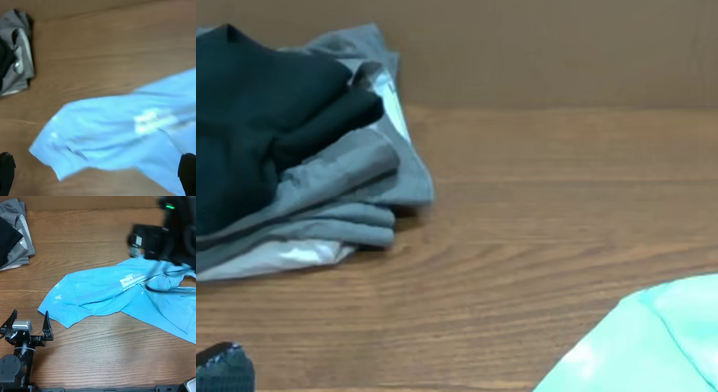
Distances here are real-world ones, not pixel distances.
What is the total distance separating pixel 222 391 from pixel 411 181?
0.323 meters

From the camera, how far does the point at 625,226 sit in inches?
16.25

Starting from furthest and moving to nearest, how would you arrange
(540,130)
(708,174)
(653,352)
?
(540,130) → (708,174) → (653,352)

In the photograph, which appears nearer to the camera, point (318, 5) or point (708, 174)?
point (708, 174)

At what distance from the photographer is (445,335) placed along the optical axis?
1.093ft

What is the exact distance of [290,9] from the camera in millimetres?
565

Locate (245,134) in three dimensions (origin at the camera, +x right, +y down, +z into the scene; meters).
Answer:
(-0.128, -0.038, 0.361)

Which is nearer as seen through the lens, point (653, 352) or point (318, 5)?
point (653, 352)

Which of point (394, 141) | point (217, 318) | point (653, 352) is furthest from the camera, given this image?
point (394, 141)

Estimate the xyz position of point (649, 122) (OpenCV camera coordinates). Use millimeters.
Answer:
(200, -77, 564)

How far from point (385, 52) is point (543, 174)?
7.76 inches

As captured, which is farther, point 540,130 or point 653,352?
point 540,130

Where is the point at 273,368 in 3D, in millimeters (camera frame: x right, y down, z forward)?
(-98, 93, 321)

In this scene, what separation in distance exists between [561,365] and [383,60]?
351 millimetres

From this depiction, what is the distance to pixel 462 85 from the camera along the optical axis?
1.970ft

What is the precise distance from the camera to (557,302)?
0.350 m

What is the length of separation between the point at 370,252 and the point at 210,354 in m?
0.314

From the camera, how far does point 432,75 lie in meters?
0.596

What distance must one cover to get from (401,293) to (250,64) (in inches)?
7.71

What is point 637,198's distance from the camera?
0.444m

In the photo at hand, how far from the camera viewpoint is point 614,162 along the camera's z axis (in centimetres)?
49.6

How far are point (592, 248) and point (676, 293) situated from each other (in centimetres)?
6.9

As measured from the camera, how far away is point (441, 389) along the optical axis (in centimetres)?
30.1
